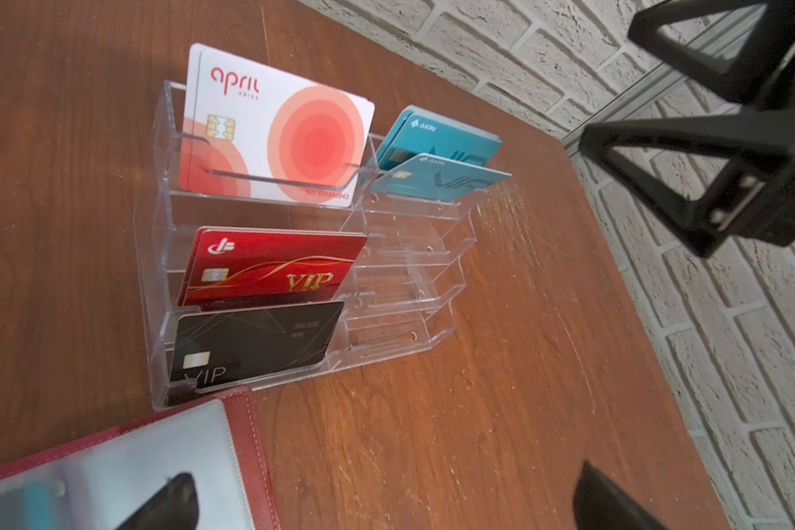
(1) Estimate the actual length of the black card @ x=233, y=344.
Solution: That's around 8 cm.
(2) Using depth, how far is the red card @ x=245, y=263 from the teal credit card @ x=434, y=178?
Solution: Straight line: 12 cm.
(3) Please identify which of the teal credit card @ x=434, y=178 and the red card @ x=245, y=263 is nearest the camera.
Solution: The red card is closest.
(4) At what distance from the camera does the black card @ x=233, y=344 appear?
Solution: Approximately 19 cm.
